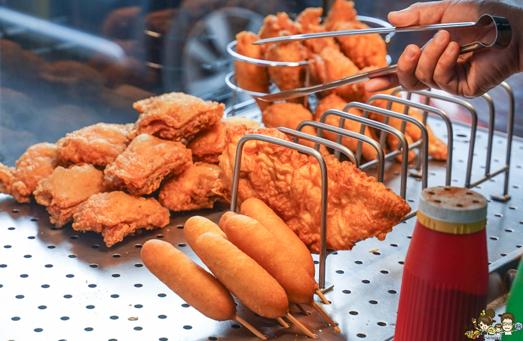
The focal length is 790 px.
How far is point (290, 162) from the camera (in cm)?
80.0
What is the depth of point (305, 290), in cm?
71.5
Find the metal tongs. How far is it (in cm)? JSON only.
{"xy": [389, 70], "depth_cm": 81.9}
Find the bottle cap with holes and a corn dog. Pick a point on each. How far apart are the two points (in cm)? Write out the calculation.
Bottle cap with holes: pixel (452, 210), depth ≈ 58.4 cm
Corn dog: pixel (242, 275), depth ≈ 68.1 cm
Difference in the image plane ≈ 17.0 cm
Depth difference = 68.1 − 58.4 = 9.7 cm
Total distance = √(difference in the image plane² + depth difference²) = √(17.0² + 9.7²) = 19.6 cm
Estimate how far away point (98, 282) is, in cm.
81.7
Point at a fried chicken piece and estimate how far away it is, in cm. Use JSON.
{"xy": [304, 191], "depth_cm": 78.5}
